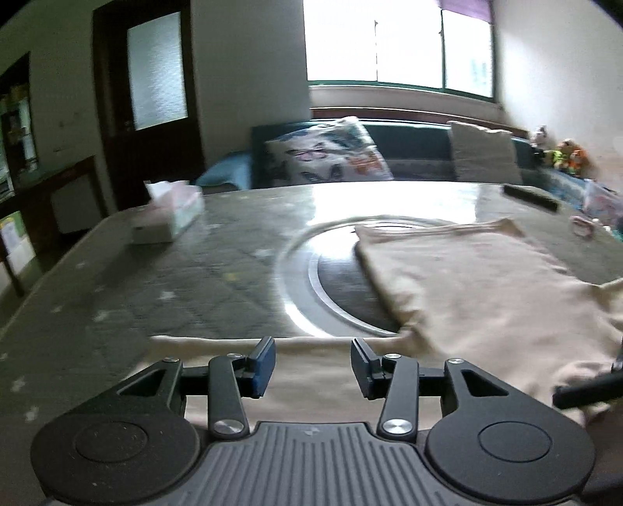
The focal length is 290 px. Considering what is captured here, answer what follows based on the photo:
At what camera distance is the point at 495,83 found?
217.6cm

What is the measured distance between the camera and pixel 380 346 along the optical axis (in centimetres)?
22.3

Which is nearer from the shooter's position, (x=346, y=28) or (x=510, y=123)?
(x=346, y=28)

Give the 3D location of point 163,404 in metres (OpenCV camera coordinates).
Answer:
(-0.043, 0.037, 0.069)

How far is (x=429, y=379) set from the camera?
8.8 centimetres

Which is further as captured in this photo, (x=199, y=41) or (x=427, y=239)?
(x=199, y=41)

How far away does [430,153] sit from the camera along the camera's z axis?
5.951 feet

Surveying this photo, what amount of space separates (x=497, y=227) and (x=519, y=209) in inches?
7.04

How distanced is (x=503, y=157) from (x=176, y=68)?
2668 millimetres

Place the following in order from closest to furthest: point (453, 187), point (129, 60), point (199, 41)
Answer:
1. point (453, 187)
2. point (199, 41)
3. point (129, 60)

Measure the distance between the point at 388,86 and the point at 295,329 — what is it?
271.1cm

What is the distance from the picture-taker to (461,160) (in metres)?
1.755

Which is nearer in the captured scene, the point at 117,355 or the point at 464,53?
the point at 117,355

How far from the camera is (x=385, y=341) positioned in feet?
0.742

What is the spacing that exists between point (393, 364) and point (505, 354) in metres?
0.171

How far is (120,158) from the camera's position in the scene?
6.185 ft

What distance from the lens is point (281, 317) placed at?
10.71 inches

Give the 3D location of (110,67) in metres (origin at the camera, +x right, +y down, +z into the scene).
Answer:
(-1.668, -1.690, 1.455)

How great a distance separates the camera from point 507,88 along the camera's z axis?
2.042m

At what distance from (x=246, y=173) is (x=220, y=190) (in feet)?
0.981

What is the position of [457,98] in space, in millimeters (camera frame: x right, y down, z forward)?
(1429, -1742, 2228)

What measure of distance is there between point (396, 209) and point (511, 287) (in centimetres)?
25.3

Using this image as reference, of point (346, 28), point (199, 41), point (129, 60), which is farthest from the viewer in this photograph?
point (346, 28)
